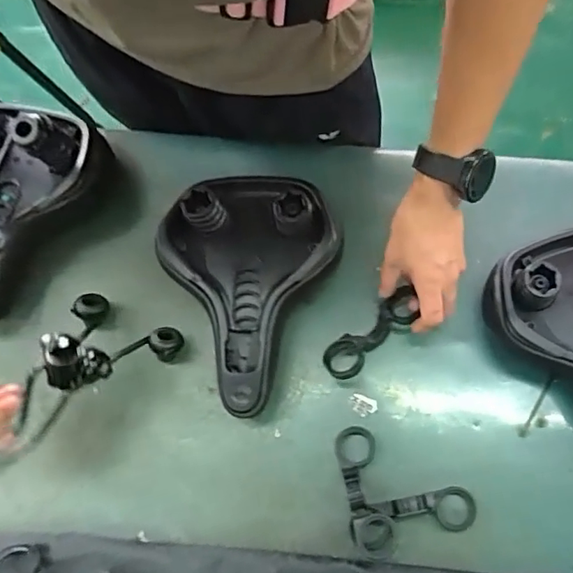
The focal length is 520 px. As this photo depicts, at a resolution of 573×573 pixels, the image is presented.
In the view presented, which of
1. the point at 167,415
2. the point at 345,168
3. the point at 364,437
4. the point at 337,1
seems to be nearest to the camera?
the point at 337,1

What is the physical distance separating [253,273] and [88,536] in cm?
30.7

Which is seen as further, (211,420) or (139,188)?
(139,188)

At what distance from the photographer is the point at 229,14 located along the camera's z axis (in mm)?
466

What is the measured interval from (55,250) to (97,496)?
10.92 inches

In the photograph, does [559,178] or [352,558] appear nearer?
[352,558]

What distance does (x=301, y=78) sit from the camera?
0.528 meters

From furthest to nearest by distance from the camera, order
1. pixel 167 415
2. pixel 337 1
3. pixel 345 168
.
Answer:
pixel 345 168 → pixel 167 415 → pixel 337 1

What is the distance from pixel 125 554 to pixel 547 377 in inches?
17.98

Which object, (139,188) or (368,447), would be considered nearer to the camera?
(368,447)

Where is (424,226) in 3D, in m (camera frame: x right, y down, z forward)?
(0.129, -0.053, 0.471)

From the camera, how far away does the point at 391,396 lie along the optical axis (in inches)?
21.10

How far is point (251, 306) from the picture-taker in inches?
21.47

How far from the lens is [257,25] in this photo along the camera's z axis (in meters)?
0.475

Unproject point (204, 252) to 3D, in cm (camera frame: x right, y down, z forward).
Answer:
(-7.8, -3.1, 56.3)

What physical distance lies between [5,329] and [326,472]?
395 mm

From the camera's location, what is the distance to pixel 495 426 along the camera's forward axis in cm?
50.3

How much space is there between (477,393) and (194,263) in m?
0.322

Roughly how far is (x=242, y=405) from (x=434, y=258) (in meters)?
0.233

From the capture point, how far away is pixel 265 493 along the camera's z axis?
519mm

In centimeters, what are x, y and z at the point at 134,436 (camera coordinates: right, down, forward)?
(-15.7, 16.4, 58.3)

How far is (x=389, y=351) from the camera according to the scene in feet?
1.830

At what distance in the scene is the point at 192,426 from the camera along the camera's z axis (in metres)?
0.567
